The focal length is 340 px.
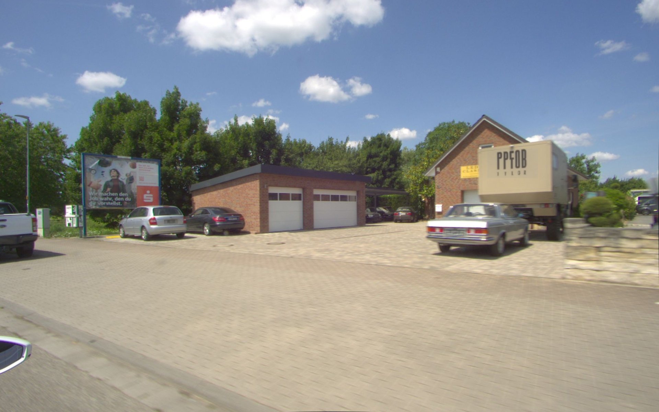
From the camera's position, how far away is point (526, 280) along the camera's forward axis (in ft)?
19.7

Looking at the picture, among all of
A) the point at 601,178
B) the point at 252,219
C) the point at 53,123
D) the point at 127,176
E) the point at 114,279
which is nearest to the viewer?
the point at 114,279

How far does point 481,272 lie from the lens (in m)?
6.86

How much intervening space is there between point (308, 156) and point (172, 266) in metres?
30.2

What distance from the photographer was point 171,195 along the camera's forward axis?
72.2 ft

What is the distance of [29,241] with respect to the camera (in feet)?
34.0

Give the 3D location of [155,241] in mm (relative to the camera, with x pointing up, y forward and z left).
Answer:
(-1162, 13753, 7134)

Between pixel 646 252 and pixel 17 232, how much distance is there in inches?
600

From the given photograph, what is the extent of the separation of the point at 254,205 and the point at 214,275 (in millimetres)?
10561

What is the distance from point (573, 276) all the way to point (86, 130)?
30.3 metres

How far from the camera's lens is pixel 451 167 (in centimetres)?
2150

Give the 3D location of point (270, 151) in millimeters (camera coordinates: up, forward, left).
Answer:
(4919, 28360, 5028)

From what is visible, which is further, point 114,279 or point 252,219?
point 252,219

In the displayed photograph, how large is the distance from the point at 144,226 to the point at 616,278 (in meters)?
15.7

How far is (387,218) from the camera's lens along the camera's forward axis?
3251 cm

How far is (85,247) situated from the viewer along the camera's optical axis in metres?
12.4

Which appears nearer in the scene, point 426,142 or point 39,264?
point 39,264

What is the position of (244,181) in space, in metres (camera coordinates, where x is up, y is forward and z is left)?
(1.61, 18.07, 4.60)

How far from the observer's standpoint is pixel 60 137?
28.4 m

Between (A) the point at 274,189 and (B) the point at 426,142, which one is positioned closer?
(A) the point at 274,189

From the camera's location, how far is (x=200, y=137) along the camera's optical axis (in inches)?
889

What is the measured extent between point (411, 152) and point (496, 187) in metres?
65.7

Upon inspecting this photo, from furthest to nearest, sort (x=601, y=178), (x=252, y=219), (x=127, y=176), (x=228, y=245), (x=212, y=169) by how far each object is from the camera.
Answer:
(x=601, y=178) → (x=212, y=169) → (x=127, y=176) → (x=252, y=219) → (x=228, y=245)
